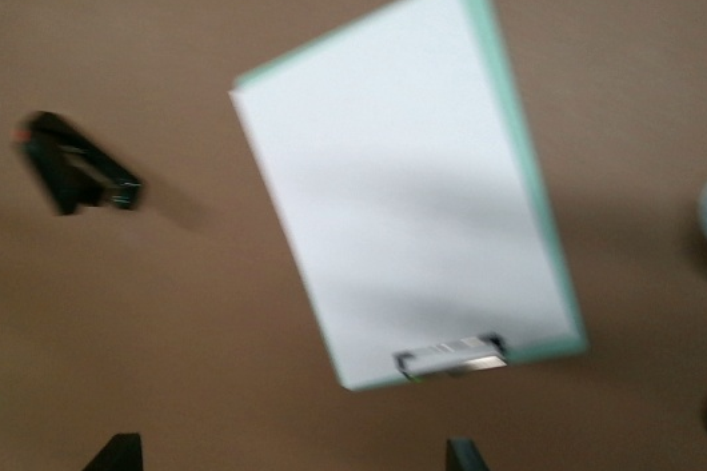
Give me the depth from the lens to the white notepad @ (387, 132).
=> 17.0 inches
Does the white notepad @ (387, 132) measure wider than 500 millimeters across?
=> no
